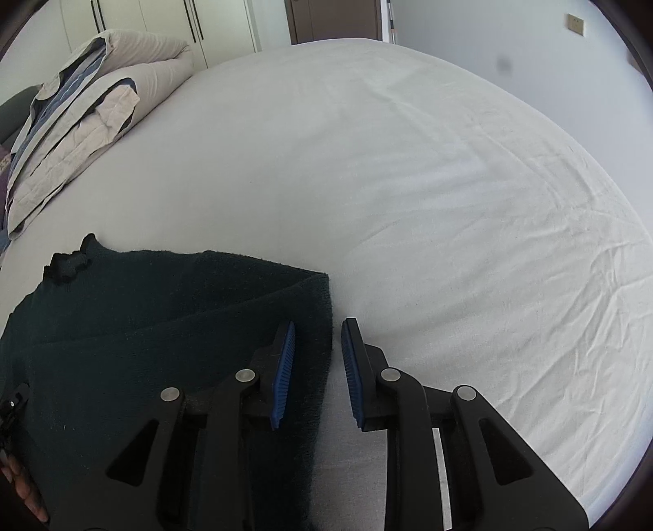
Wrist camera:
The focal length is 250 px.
How far does the camera sit from the spot at (x=454, y=144)? Reply in plain English.
=> The image puts the spot at (x=454, y=144) at a depth of 18.1 cm.
Distance of the spot at (x=465, y=292) from the lens? Reply in plain English.
=> The estimated depth of the spot at (x=465, y=292) from the camera is 12.0 cm.
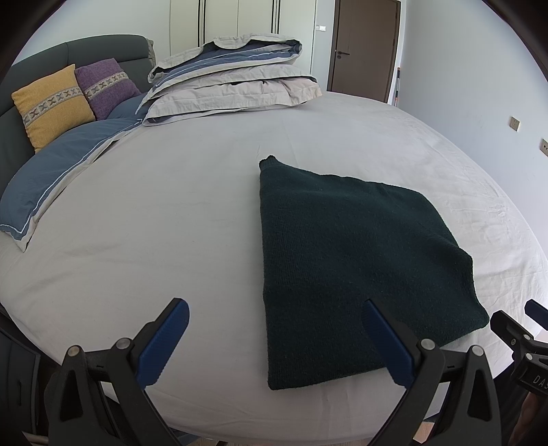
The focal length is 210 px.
How far does the camera sit from the spot at (x=274, y=127)? Reply in plain English.
=> The image puts the spot at (x=274, y=127) at a depth of 52.9 cm.
Distance of the spot at (x=169, y=148) from the lens? Reply in plain English.
=> The estimated depth of the spot at (x=169, y=148) from the camera is 44.8 cm.
